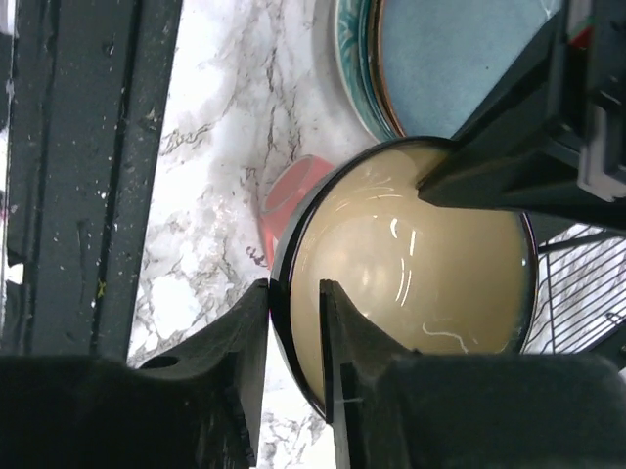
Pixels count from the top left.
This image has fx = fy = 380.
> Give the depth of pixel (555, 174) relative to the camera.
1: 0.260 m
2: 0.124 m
2
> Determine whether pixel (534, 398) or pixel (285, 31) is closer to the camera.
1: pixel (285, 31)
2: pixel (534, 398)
2
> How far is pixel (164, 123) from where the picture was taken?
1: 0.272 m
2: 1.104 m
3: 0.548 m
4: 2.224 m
1
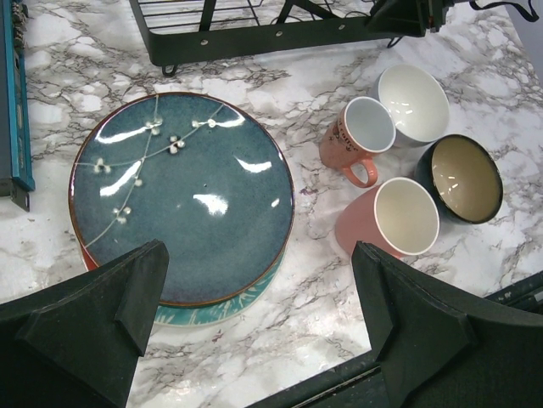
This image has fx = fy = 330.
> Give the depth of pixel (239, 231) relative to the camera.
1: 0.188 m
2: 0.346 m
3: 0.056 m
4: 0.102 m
2
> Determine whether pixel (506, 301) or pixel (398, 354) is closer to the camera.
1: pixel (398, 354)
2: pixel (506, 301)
1
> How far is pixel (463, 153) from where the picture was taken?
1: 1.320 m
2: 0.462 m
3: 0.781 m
2
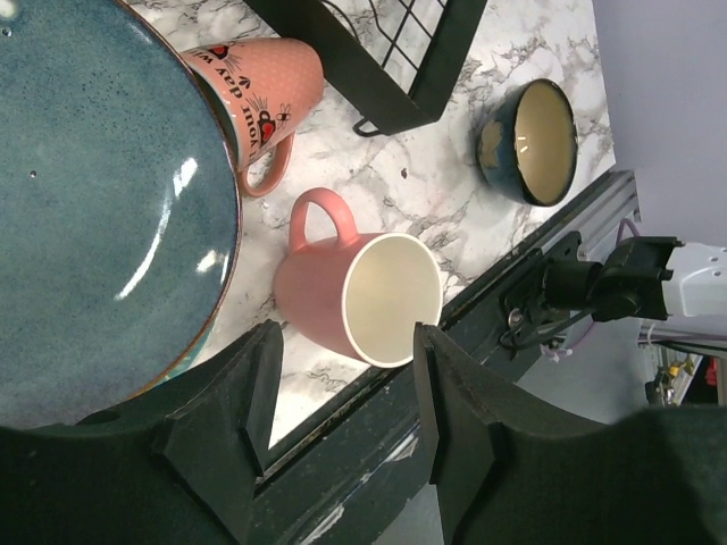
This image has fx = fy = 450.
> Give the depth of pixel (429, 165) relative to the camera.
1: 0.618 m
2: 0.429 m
2
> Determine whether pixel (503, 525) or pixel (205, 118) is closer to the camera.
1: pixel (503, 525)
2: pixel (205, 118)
1
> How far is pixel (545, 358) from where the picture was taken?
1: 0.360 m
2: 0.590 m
2
